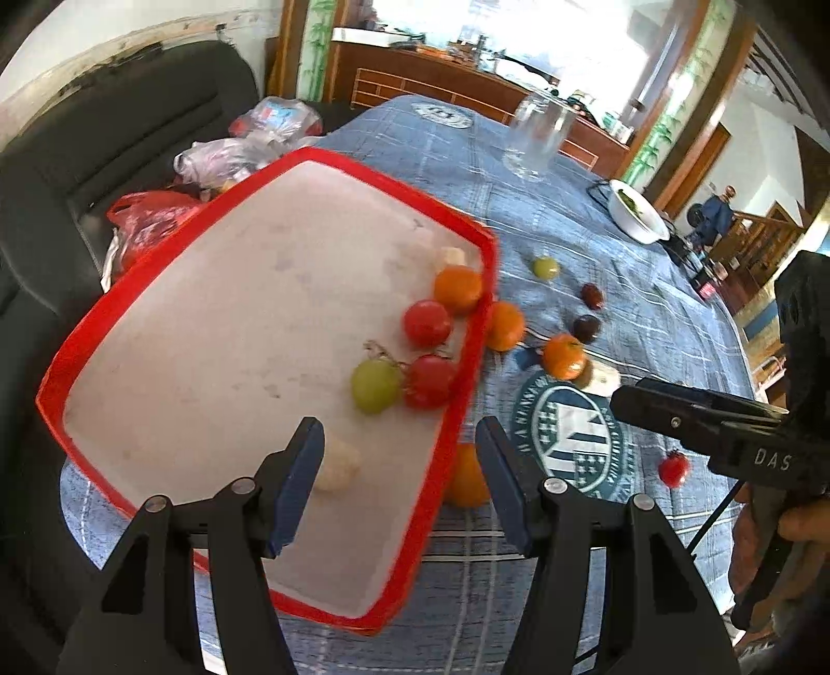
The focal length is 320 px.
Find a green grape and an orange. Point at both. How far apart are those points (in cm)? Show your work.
Green grape: pixel (375, 386), depth ≈ 16.1 cm
Orange: pixel (467, 475), depth ≈ 14.8 cm
Difference across the image ≈ 6.4 cm
Depth difference = 16.1 − 14.8 = 1.3 cm
Total distance = √(difference across the image² + depth difference²) = √(6.4² + 1.3²) = 6.5 cm
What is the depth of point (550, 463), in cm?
18.5
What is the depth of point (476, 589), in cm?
12.9
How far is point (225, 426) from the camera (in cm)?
14.1
